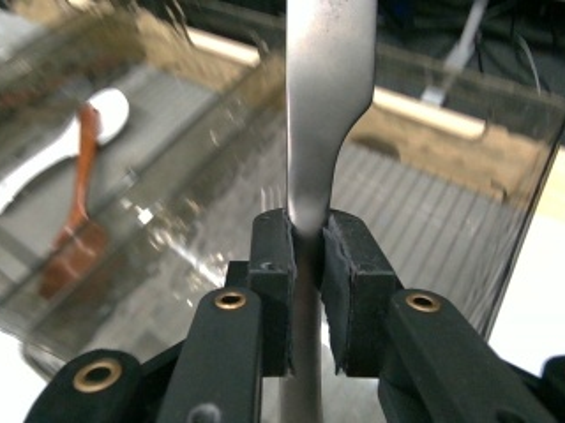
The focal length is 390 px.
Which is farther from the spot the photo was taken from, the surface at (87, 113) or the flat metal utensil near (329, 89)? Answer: surface at (87, 113)
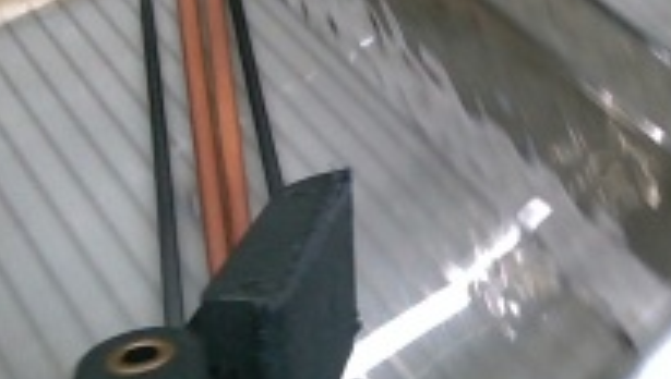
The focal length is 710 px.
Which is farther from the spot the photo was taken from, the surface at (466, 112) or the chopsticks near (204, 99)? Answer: chopsticks near (204, 99)
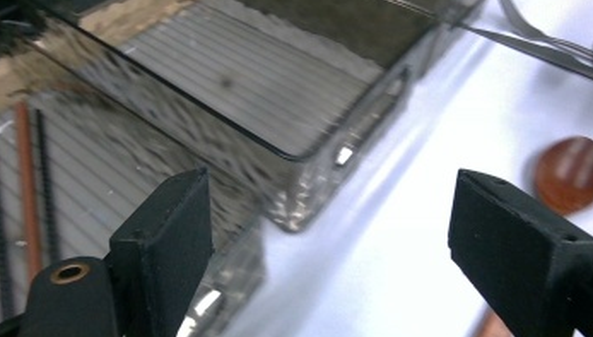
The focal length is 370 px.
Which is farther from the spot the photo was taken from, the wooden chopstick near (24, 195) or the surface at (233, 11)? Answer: surface at (233, 11)
